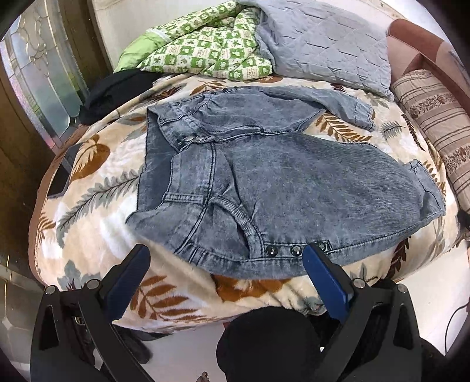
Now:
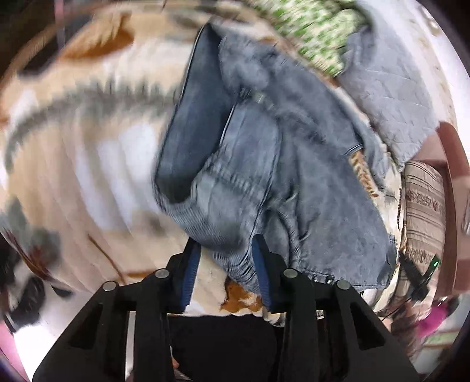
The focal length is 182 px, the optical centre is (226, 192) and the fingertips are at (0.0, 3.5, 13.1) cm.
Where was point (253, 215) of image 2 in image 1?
[195, 212]
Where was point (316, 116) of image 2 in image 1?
[253, 119]
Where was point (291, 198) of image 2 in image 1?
[226, 190]
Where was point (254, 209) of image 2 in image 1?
[198, 209]
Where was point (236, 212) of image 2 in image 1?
[180, 215]
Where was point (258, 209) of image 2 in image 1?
[202, 208]
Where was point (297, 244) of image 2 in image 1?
[246, 222]
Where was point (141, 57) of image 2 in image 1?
[117, 157]
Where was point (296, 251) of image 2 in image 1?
[247, 228]
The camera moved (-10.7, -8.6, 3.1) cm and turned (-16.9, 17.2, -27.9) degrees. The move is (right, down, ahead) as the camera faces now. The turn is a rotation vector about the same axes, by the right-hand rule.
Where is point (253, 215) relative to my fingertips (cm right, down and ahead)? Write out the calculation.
In image 1: (195, 212)
Lens distortion: small
Corrected for the turn = (195, 212) rotated by (16.9, -17.2, 27.9) degrees = (141, 125)
Shift in x = 141 - 253 = -112 px
Pixels from centre = 141 - 226 = -85 px
Depth = (focal length × move right - pixels from centre × move ahead) / shift = (182 × (-10.7) - (-85) × 3.1) / (-112) = (-1947.4 - (-263.5)) / (-112) = -1683.9 / (-112) = 15.0 cm
Right of the camera = (x - centre x) × depth / focal length = (253 - 226) × 15.0 / 182 = 2.2 cm
Down from the camera = (y - centre y) × depth / focal length = (215 - 192) × 15.0 / 182 = 1.9 cm
Offset = (right, down, depth) - fingertips = (2.2, 1.9, 15.0) - (0.0, 3.5, 13.1) = (2.2, -1.6, 1.9) cm
Between the fingers? no
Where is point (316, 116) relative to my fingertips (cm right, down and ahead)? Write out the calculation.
In image 1: (253, 119)
Lens distortion: too large to triangulate
Depth ≈ 26.2 cm
Right of the camera ≈ 15.3 cm
Down from the camera ≈ -13.0 cm
Offset = (right, down, depth) - fingertips = (15.3, -13.0, 26.2) - (0.0, 3.5, 13.1) = (15.3, -16.5, 13.1) cm
Between the fingers? no
